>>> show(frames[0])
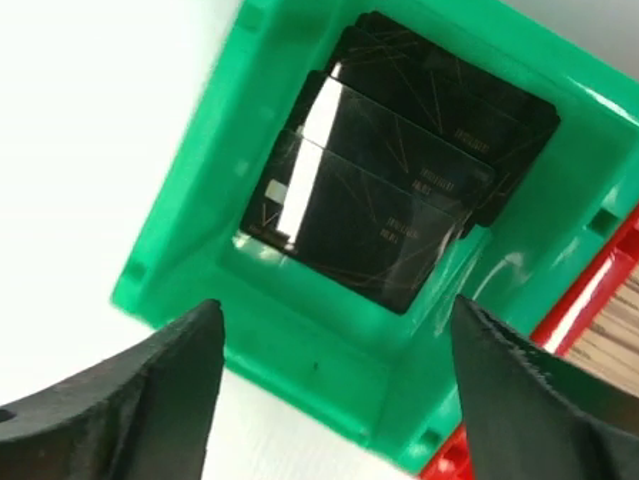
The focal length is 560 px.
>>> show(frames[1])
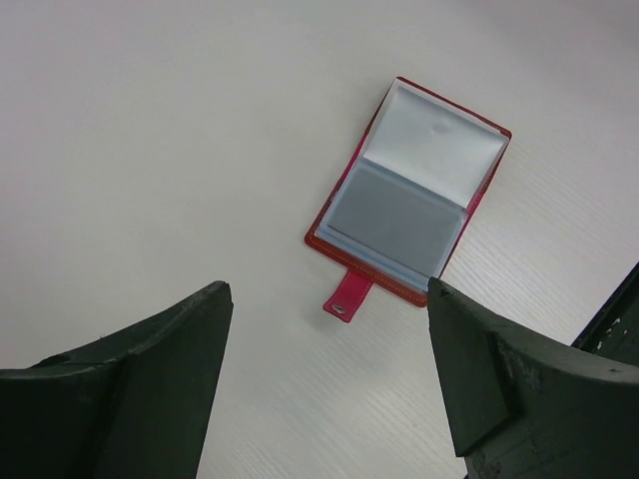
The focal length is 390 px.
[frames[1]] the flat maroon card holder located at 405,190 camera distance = 29.8 cm
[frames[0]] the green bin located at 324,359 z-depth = 24.9 cm
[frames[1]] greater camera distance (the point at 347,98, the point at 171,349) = The point at 347,98
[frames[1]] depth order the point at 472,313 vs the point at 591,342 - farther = The point at 591,342
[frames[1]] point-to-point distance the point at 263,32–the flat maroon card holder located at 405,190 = 19.3 cm
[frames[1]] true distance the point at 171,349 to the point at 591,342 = 30.2 cm
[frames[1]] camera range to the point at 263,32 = 34.5 cm
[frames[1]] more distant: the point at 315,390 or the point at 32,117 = The point at 32,117
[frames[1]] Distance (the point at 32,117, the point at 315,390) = 32.9 cm
